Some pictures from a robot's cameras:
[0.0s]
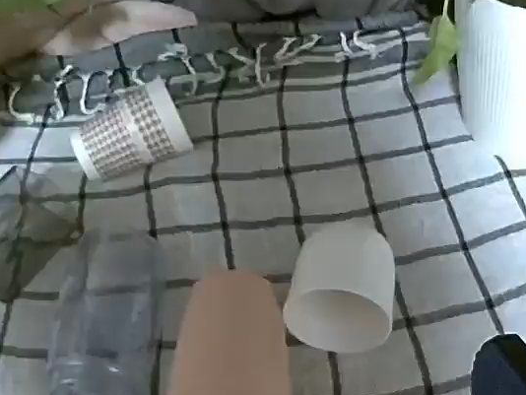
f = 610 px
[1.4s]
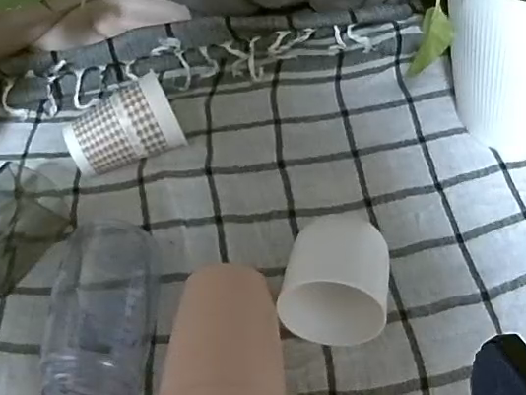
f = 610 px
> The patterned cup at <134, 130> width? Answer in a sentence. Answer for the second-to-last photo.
Measured across, the patterned cup at <134, 130> comes to 2.3 inches.
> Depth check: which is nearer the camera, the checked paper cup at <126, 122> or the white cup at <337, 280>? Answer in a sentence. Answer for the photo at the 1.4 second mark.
Between the checked paper cup at <126, 122> and the white cup at <337, 280>, the one more in the foreground is the white cup.
